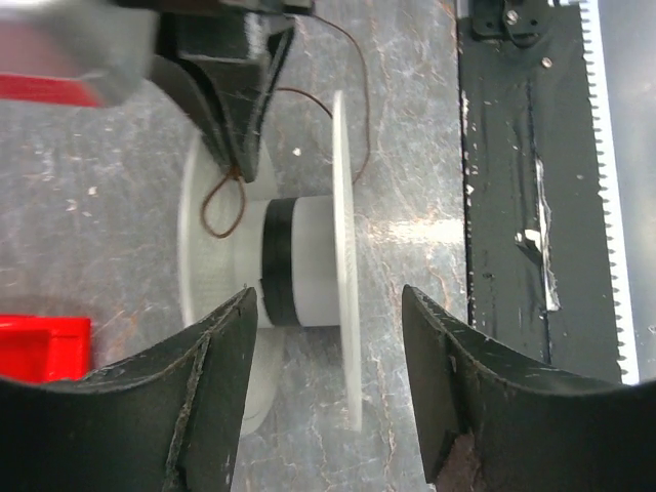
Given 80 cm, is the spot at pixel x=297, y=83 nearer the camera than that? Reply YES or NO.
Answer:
YES
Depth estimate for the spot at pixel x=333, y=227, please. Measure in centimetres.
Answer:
21.7 cm
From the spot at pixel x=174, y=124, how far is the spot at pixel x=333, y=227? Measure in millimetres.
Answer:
258 mm
